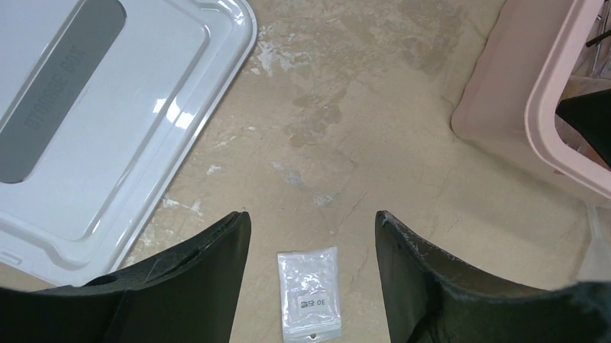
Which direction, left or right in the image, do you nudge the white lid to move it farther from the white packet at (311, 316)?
Left.
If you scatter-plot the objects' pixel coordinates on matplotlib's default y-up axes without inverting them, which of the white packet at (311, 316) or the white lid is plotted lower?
The white lid.
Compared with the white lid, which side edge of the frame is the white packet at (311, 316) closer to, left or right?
Right.
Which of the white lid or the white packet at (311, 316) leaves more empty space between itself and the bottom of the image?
The white lid.
